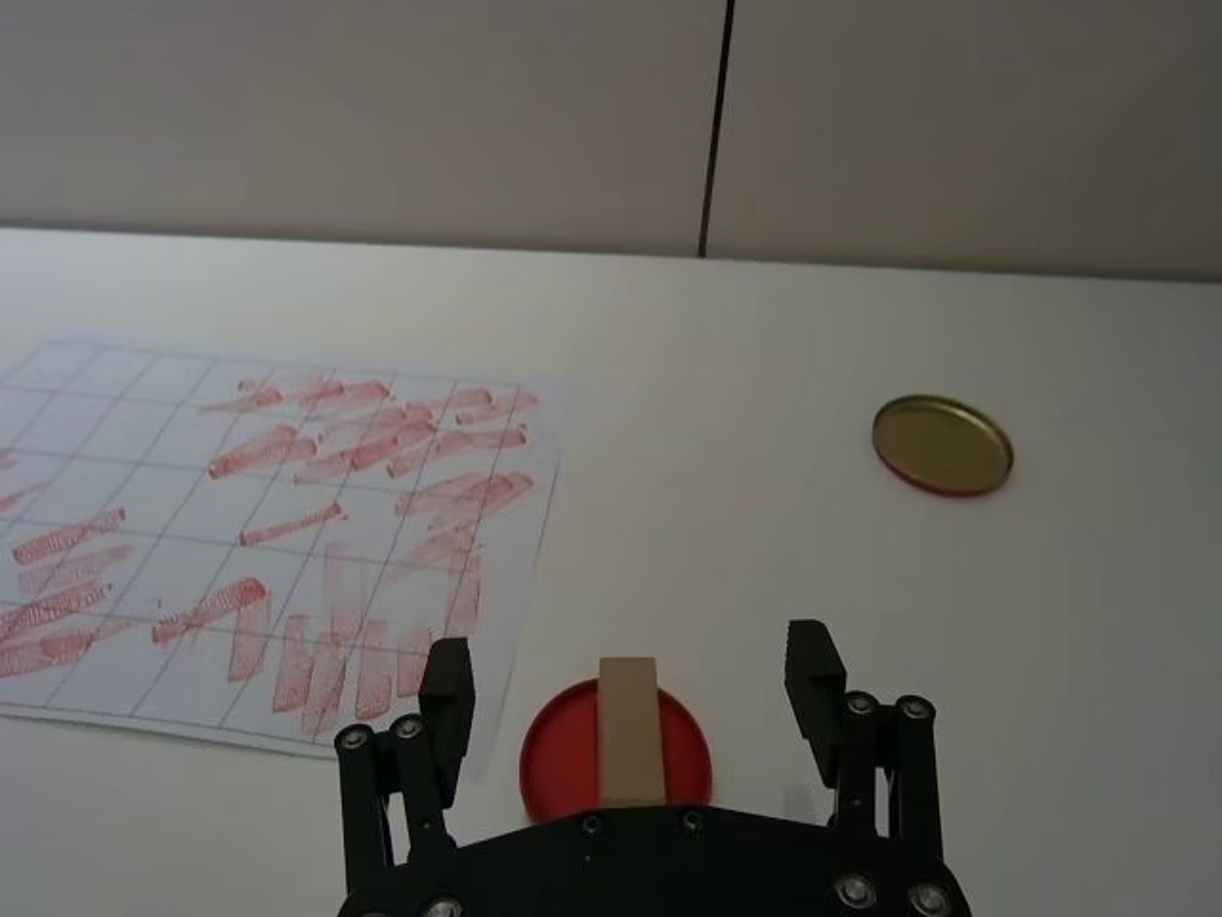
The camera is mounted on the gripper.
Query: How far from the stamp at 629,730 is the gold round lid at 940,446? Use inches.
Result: About 8.8 in
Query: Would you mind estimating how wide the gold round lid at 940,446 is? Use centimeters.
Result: About 6.6 cm
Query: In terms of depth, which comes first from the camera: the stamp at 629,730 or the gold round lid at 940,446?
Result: The stamp
